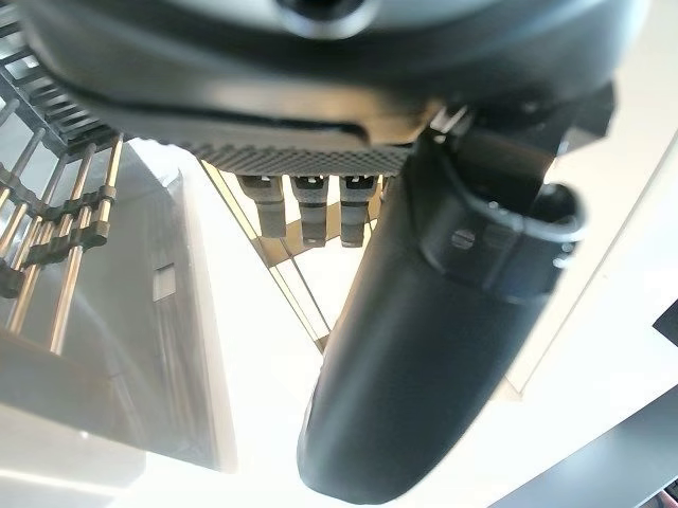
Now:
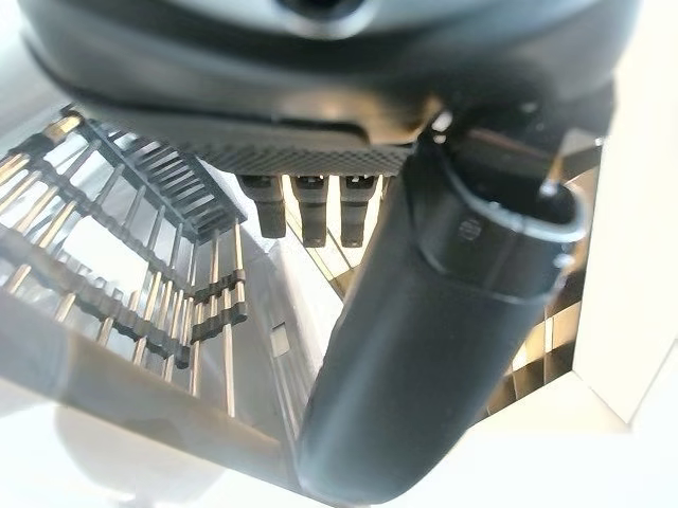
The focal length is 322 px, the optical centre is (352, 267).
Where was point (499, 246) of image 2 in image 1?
on the gripper
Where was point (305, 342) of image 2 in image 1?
[195, 285]
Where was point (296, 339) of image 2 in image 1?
[185, 280]
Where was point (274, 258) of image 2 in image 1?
[175, 193]
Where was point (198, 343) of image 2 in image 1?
[35, 268]
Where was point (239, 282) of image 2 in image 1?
[106, 199]
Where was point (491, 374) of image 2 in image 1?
on the gripper
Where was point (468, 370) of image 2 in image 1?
on the gripper
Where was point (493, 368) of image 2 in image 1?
on the gripper
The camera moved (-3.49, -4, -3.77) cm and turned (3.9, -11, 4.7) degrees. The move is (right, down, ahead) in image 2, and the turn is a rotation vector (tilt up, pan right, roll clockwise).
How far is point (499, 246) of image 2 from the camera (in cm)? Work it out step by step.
In image 1: it moves with the camera, so can't triangulate
Depth by eye: about 5.2 cm
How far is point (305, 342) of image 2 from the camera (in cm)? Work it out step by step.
In image 1: (195, 285)
Lens distortion: small
Without the rotation = (195, 285) rotated by (-3.9, 11, -4.7) degrees = (268, 315)
Disparity in x = 268 - 305 = -37 px
Pixels from centre = 268 - 352 = -84 px
Depth = (focal length * move right - pixels from centre * move ahead) / disparity = (322 * (-3.49) - (-84) * (-3.77)) / (-37) = (-1123.78 - 316.68) / (-37) = -1440.46 / (-37) = 38.9 cm
